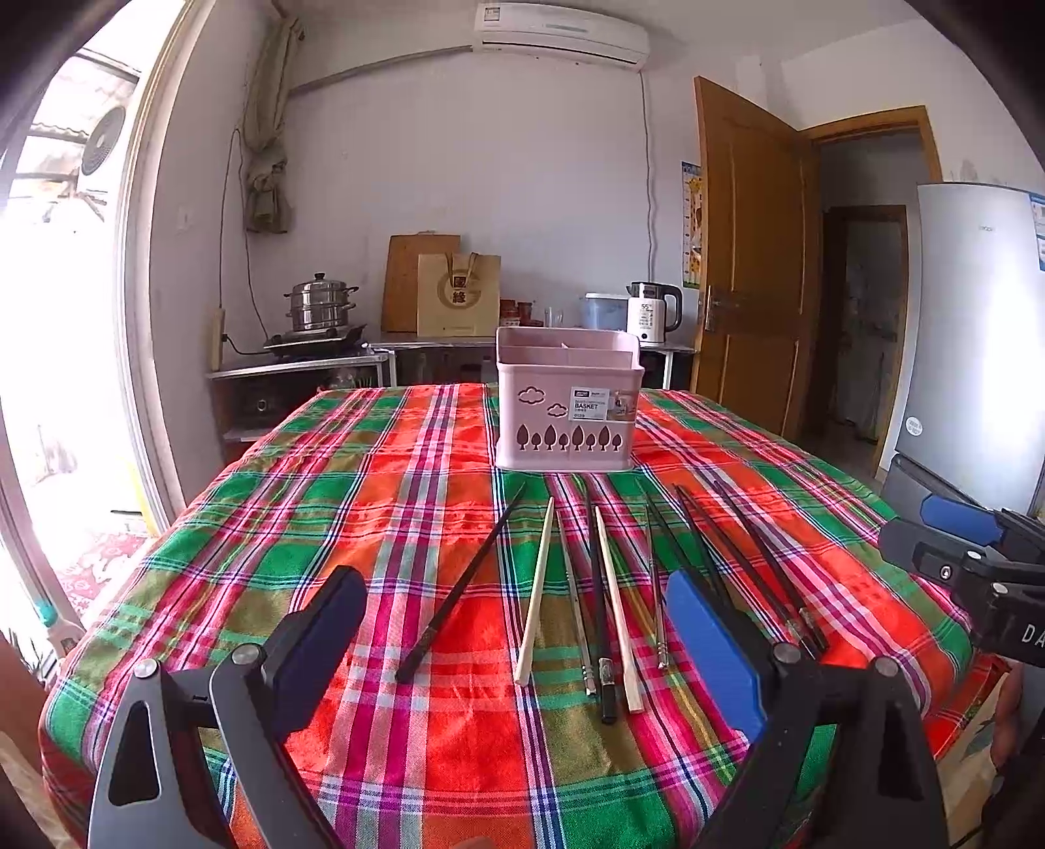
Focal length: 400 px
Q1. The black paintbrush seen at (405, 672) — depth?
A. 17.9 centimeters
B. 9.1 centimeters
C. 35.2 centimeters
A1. A.

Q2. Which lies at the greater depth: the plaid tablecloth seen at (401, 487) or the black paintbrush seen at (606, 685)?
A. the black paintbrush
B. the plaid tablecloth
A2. B.

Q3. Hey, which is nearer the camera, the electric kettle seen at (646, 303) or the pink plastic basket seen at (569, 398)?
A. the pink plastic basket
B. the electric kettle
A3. A.

